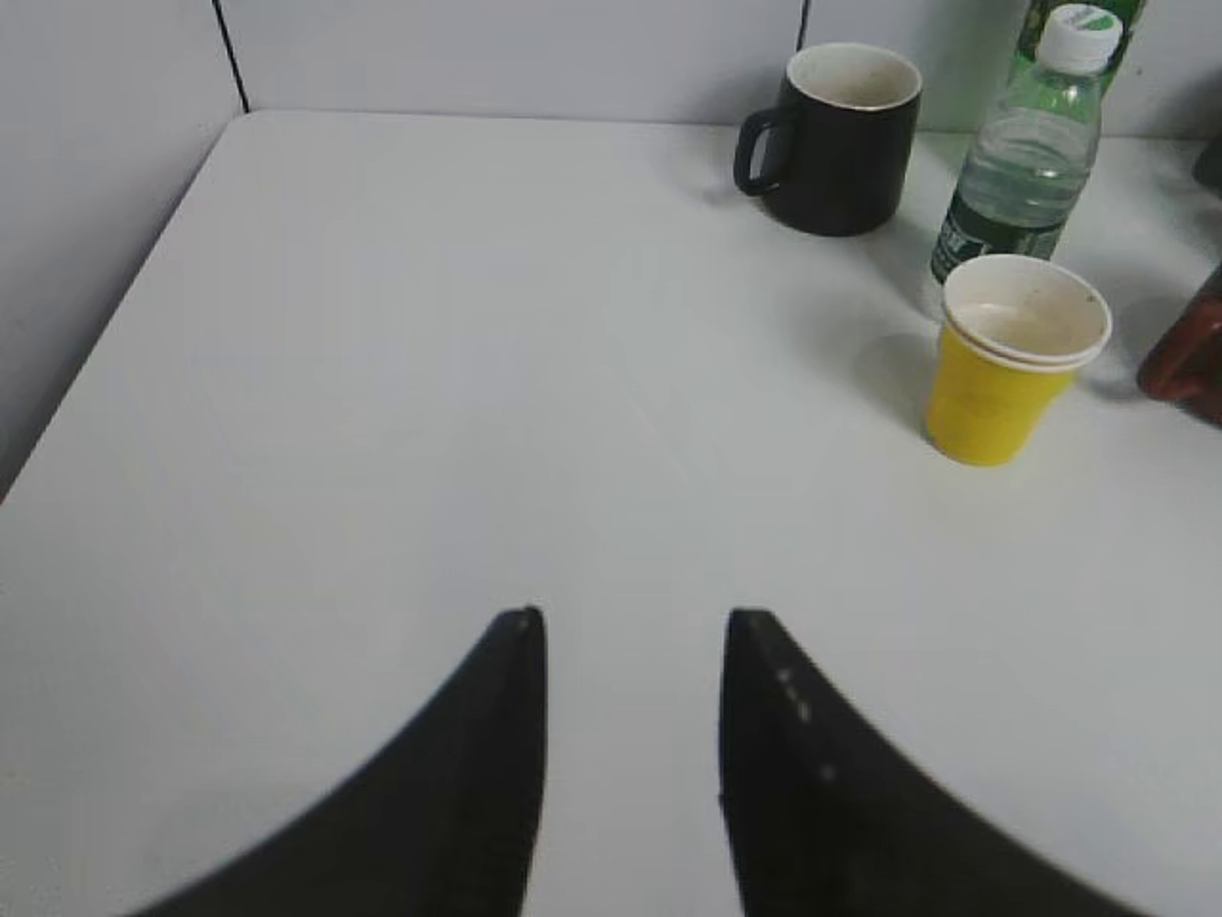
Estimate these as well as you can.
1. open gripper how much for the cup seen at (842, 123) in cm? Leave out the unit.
10.1
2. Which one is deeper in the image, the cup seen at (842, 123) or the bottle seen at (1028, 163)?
cup
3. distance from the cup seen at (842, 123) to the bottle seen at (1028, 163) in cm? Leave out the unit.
11.1
